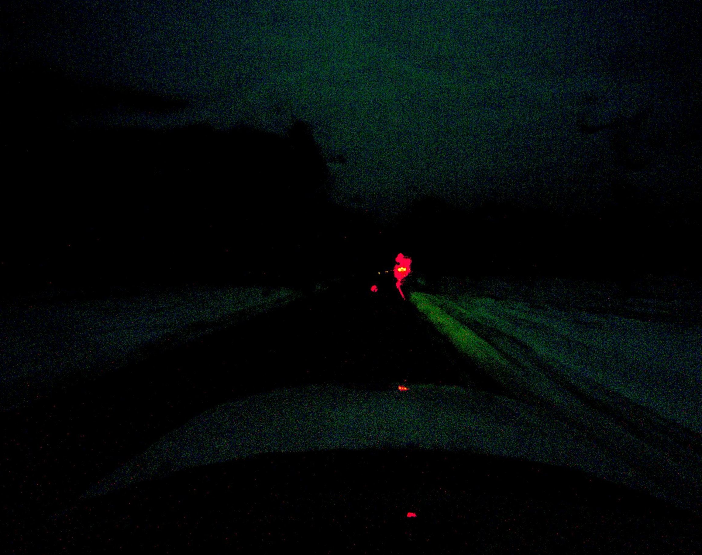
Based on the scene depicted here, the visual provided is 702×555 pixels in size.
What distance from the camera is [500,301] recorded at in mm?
15271

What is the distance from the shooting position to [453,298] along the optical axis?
1771 centimetres

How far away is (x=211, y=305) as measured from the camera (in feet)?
62.7

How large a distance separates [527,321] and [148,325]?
48.5 feet

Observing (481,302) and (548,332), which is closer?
(548,332)

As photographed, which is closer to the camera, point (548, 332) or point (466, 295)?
point (548, 332)

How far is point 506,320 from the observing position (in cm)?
1014

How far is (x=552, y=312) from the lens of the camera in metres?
12.3

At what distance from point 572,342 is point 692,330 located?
4864 millimetres

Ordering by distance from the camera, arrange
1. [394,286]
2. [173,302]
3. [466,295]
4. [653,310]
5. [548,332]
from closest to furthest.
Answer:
[548,332] → [653,310] → [466,295] → [173,302] → [394,286]

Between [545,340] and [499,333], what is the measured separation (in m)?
1.09

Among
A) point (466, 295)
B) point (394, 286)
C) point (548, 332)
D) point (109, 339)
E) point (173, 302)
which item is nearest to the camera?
point (548, 332)

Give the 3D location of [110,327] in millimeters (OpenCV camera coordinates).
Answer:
(-9734, 2018, 12584)

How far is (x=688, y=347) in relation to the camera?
691cm

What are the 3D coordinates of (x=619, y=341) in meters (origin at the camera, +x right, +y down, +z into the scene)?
(7.37, 1.73, 7.72)

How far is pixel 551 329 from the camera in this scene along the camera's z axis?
910 centimetres

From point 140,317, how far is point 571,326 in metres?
18.7

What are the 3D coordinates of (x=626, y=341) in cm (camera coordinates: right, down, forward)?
(756, 172, 772)

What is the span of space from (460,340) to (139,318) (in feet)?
50.0

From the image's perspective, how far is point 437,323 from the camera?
8.30 m

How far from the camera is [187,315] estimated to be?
49.8ft

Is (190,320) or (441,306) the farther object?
(190,320)

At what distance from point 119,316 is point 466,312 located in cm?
1676
